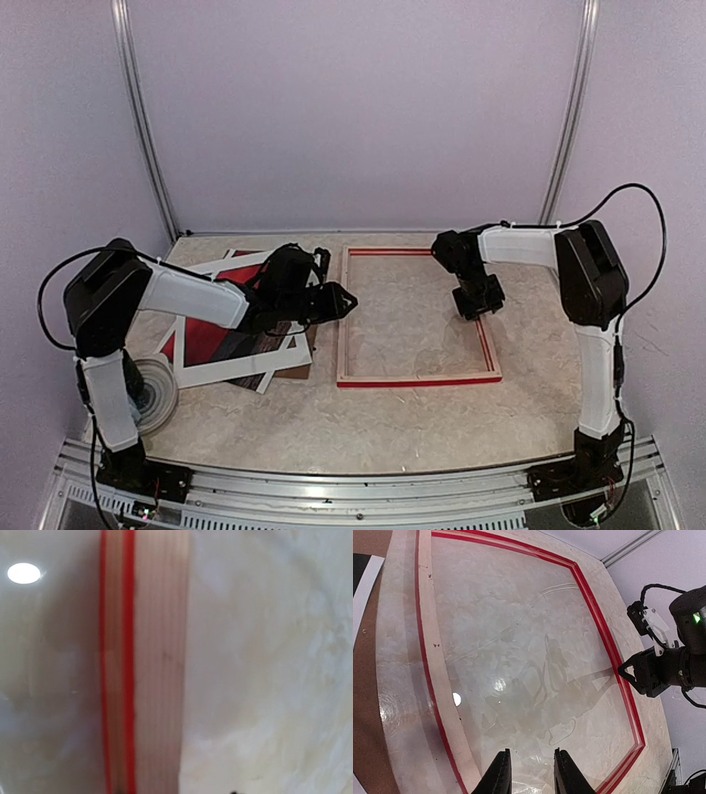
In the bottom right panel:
fingertips to the flat brown cardboard backing board at [364, 711] along approach axis - 1.9 cm
the flat brown cardboard backing board at [364, 711] horizontal side vs hand - Left
